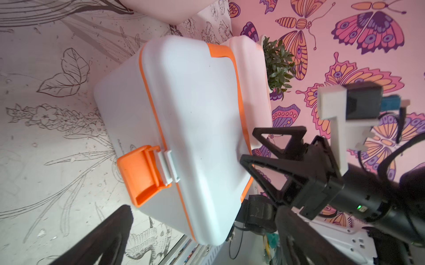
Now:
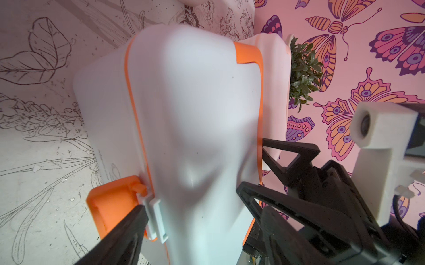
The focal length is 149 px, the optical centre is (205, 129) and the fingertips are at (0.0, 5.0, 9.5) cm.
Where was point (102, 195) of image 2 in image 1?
[128, 159]
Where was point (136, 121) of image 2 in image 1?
[149, 100]
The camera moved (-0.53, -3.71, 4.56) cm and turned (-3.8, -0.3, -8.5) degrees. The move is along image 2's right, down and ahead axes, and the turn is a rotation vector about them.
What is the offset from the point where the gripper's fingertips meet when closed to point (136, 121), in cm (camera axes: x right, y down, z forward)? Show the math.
Match in image 1: (149, 100)
Lens distortion: small
Without the rotation = (149, 100) rotated by (3.8, 0.3, 8.5) degrees = (155, 82)
Disparity in y = 82 - 121 = -39 px
Pixels from centre = 82 - 129 = -47 px
Depth = (focal length * move down - pixels from centre * move ahead) / disparity = (149 * (-3.71) - (-47) * 4.56) / (-39) = (-552.79 - (-214.32)) / (-39) = -338.47 / (-39) = 8.7 cm
Right of the camera = (x - centre x) * depth / focal length = (136 - 205) * 8.7 / 149 = -4.0 cm
Down from the camera = (y - centre y) * depth / focal length = (121 - 129) * 8.7 / 149 = -0.5 cm
Offset = (right, down, depth) - fingertips = (-4.0, -0.5, 8.7) - (0.0, 5.0, 9.5) = (-4.0, -5.5, -0.8) cm
Is that point where the fingertips would close? no
